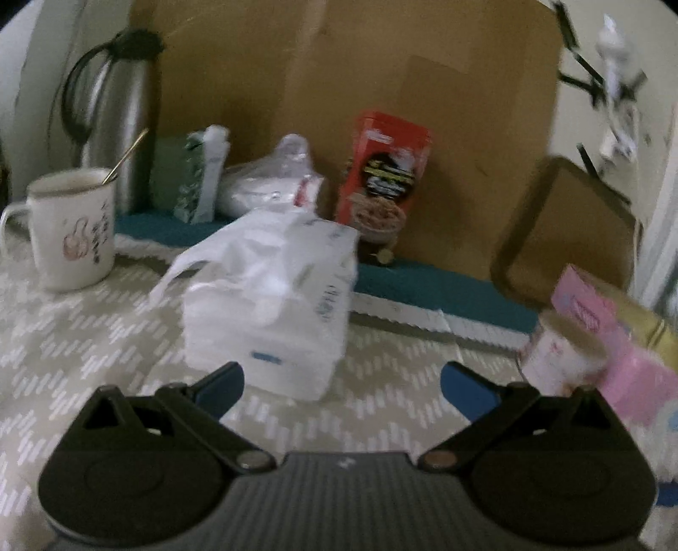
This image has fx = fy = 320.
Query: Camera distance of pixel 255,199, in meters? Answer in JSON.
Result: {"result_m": 0.366}
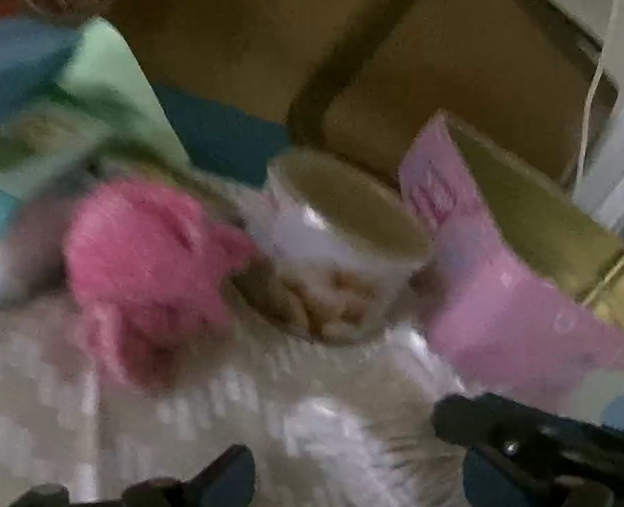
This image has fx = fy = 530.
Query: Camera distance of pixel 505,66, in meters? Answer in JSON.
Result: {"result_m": 0.506}
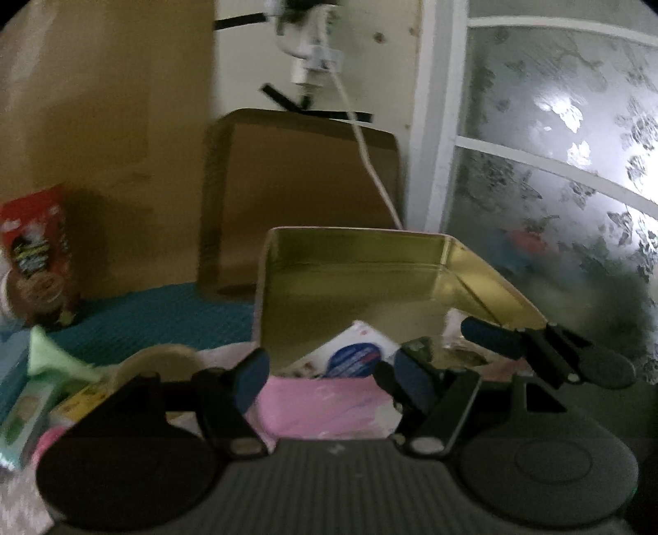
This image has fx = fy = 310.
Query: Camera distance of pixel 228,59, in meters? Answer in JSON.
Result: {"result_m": 0.338}
